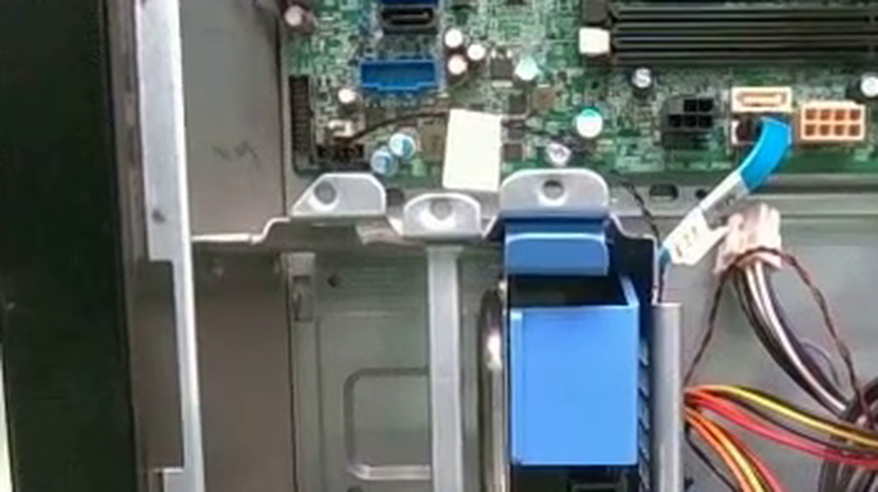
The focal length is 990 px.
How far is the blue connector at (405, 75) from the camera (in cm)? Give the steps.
Actual span ~ 2.2 cm
Opposite edges: (361, 75), (436, 75)
Span in the image = 436 - 361 = 75 px
Depth = focal length * actual span / span in the image = 990 * 2.2 / 75 = 29.0 cm
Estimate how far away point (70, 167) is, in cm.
14.0
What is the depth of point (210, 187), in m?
0.232
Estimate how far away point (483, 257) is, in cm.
16.4
